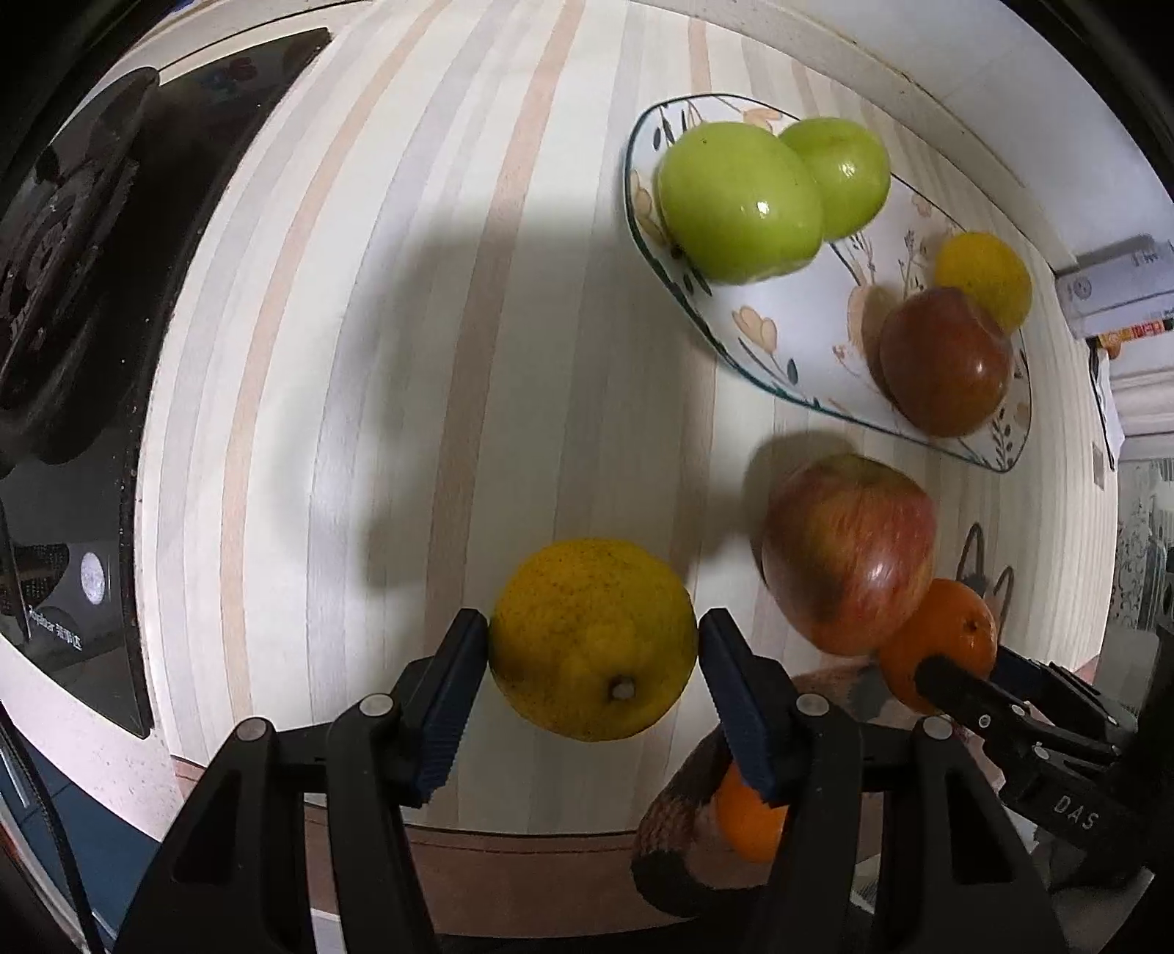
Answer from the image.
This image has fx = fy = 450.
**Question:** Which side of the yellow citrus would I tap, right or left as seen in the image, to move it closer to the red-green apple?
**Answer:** Left.

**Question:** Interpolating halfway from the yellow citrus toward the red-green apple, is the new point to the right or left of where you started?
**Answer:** Right.

